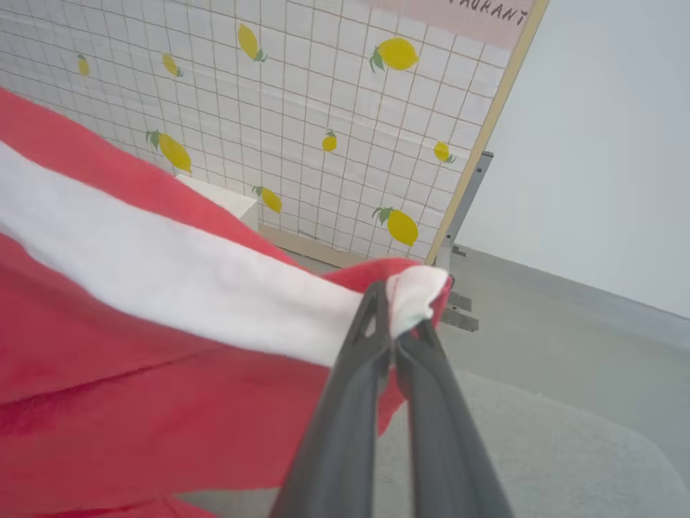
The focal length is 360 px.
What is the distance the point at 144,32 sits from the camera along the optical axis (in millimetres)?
734

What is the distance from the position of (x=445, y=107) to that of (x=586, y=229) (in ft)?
1.743

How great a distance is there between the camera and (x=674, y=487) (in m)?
0.348

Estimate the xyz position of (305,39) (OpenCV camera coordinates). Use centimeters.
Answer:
(-7.1, -39.6, 64.5)

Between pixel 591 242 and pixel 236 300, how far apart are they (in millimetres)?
1013

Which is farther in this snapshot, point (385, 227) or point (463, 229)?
point (463, 229)

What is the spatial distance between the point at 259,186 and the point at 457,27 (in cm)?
55.5

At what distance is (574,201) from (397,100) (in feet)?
1.705

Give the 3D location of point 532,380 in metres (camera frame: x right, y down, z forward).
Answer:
(0.457, 0.296, 0.827)

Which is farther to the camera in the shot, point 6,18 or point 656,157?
point 6,18

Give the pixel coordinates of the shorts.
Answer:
(98,344)

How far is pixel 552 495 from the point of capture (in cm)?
32.0

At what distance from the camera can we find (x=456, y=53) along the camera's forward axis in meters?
0.580

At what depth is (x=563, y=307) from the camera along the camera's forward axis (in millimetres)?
1005

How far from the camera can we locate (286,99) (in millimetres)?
730

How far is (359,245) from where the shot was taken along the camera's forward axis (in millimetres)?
919

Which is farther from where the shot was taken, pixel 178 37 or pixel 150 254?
pixel 178 37

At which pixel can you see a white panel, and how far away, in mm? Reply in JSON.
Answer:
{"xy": [674, 143], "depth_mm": 677}

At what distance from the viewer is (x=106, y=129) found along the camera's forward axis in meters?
0.935
